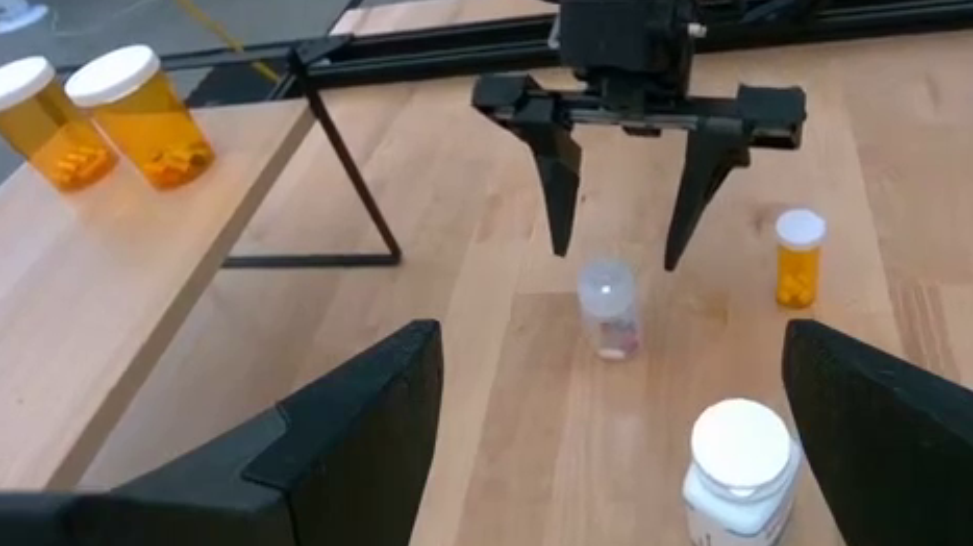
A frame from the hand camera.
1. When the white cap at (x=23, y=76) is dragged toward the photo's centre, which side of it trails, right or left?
Left
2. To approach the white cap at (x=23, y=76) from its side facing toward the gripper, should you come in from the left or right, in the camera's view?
Right
